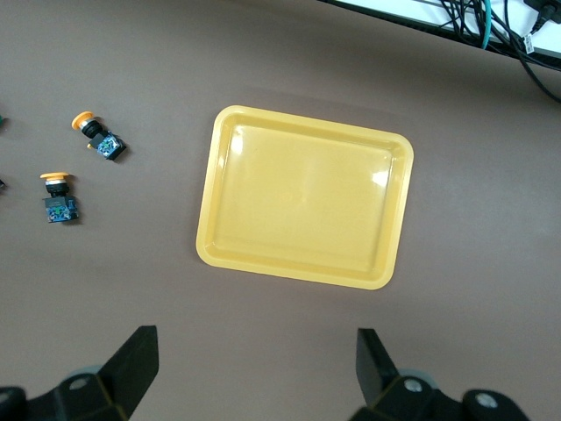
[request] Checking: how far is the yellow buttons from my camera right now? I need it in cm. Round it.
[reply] 54
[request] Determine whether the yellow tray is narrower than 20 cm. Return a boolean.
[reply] False
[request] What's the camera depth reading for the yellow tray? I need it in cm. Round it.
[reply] 59
